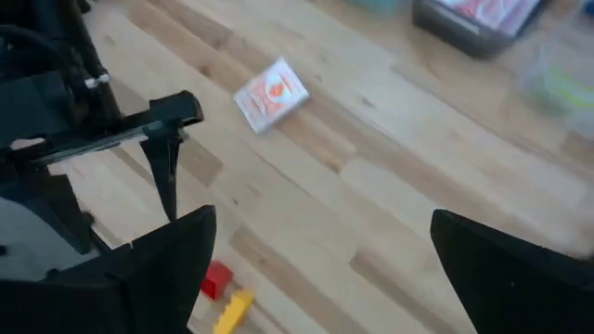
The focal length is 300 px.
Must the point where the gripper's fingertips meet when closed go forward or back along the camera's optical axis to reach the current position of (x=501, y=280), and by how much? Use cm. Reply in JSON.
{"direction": "back", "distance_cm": 3.5}

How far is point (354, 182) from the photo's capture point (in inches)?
15.99

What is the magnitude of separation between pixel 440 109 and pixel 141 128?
0.345 m

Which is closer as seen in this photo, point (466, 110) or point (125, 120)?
point (125, 120)

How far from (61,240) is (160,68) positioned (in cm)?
34.8

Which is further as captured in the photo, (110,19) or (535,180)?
(110,19)

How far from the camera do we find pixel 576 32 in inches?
13.94

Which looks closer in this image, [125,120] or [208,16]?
[125,120]

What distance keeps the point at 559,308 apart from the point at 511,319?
1.4 centimetres

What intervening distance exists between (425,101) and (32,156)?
1.351 ft

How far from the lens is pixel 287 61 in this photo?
44.0 cm

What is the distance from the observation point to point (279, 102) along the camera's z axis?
1.375 feet

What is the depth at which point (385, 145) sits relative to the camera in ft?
1.310

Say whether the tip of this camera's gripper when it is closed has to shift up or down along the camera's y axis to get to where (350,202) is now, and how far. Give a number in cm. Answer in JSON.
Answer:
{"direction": "down", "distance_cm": 2.8}

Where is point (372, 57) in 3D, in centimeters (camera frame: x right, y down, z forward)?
(10.4, -15.1, 41.1)

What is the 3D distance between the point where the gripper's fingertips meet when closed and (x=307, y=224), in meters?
0.314

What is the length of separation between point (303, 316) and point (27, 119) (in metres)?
0.370

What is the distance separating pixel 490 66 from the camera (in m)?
0.374

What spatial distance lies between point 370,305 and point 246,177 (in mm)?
244

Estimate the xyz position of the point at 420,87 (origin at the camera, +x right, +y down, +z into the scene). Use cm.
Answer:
(16.2, -10.6, 39.3)

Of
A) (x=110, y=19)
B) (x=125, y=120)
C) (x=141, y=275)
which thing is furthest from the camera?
(x=110, y=19)

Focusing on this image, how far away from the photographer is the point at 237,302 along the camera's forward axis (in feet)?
1.321

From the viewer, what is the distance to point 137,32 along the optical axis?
509mm

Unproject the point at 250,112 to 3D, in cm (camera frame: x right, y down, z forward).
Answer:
(-6.7, -7.9, 42.8)

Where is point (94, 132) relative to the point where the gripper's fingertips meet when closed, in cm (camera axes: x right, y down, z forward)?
(-16.7, -4.7, 12.2)

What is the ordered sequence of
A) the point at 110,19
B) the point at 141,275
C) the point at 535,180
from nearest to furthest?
the point at 141,275 < the point at 535,180 < the point at 110,19

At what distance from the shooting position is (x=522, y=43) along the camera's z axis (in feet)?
1.203
